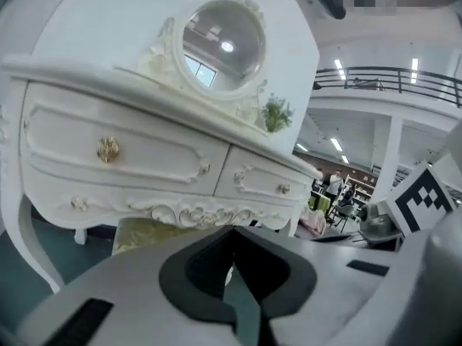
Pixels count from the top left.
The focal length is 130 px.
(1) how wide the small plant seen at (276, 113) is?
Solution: ~0.159 m.
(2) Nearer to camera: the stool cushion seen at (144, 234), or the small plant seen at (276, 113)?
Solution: The stool cushion.
